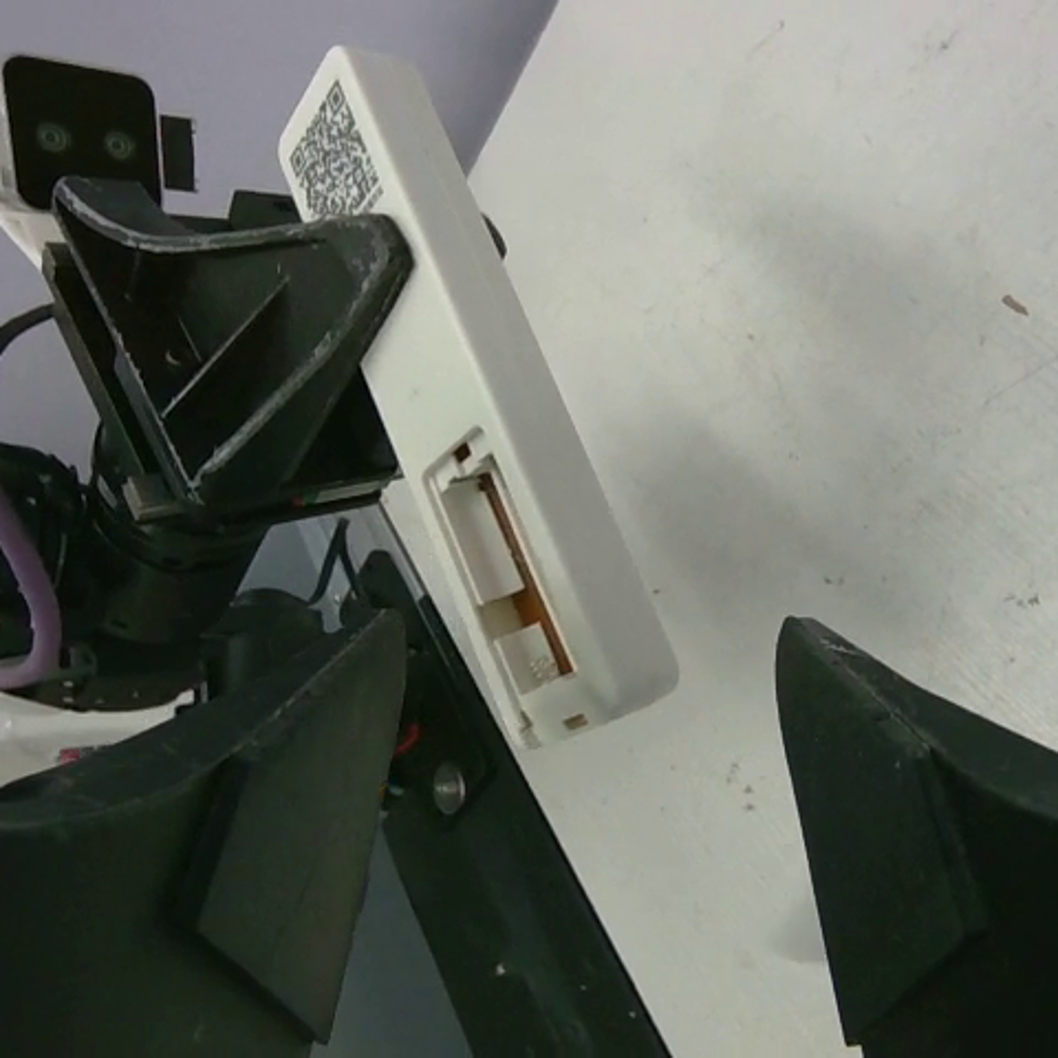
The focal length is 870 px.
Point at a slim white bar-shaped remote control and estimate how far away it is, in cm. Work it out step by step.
Pixel: (481, 419)
Opposite edges: (329, 53), (601, 722)
Span in the image = √((601 − 329)² + (722 − 53)²) = 722 px
Real span ≈ 14.7 cm
Depth = focal length × real span ÷ span in the image = 870 × 14.7 ÷ 722 = 17.7 cm
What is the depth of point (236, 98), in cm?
56.0
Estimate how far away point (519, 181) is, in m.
0.57
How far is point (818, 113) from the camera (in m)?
0.41
